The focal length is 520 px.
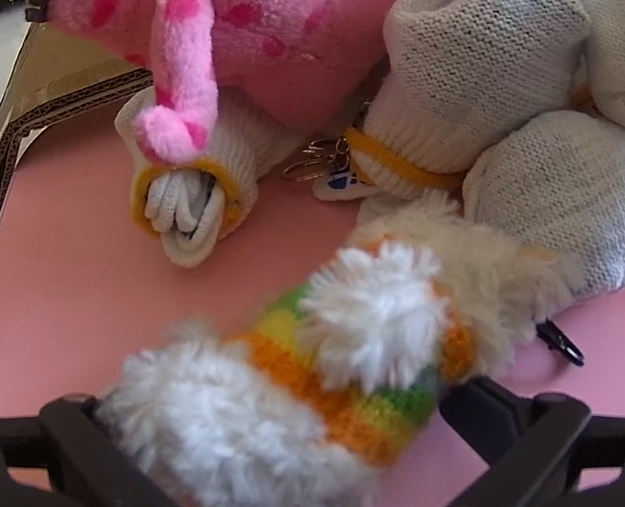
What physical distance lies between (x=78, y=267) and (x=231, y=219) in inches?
3.09

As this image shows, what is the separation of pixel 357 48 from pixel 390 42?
22mm

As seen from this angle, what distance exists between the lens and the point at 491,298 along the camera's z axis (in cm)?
12.5

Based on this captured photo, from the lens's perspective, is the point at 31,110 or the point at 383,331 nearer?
the point at 383,331

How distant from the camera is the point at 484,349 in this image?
12.1 cm

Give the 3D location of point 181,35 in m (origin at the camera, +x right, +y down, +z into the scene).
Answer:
(-0.037, -0.061, 0.132)

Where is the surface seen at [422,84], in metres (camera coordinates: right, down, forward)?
(0.033, -0.051, 0.147)

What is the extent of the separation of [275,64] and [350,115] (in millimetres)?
50

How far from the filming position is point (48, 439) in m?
0.082

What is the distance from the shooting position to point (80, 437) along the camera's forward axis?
7.9 cm

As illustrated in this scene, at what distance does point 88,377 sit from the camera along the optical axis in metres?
0.178

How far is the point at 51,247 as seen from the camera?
0.224 m

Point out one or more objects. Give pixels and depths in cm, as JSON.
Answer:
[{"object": "spotted pink plush", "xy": [234, 5], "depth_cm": 14.0}, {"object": "fluffy white toy", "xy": [303, 383], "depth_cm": 10.4}, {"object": "pink table", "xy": [83, 300], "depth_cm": 20.2}]

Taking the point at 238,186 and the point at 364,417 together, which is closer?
the point at 364,417

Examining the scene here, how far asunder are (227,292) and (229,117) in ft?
0.217

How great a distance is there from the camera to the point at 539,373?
16.0 cm

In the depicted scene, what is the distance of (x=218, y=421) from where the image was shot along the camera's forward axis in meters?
0.093

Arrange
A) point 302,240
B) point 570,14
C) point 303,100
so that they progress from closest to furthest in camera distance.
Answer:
point 570,14, point 303,100, point 302,240
